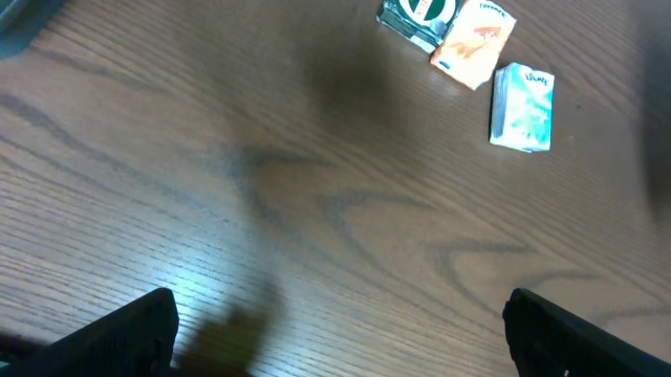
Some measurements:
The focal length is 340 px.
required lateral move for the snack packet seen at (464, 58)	right
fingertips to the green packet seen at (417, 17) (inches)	10.8
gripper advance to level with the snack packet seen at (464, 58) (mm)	252
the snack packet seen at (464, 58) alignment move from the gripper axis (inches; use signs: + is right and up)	(4.5, 1.8)
